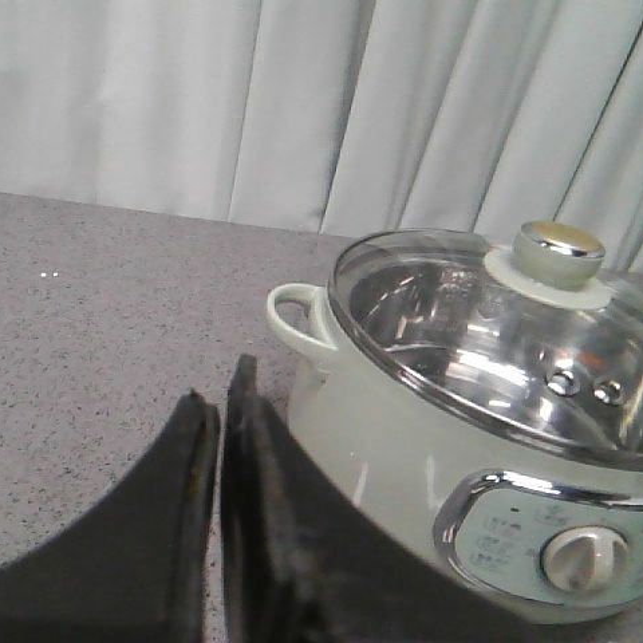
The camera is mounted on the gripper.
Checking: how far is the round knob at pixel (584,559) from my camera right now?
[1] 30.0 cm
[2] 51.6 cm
1
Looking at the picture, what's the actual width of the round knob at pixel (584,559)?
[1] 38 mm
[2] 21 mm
1
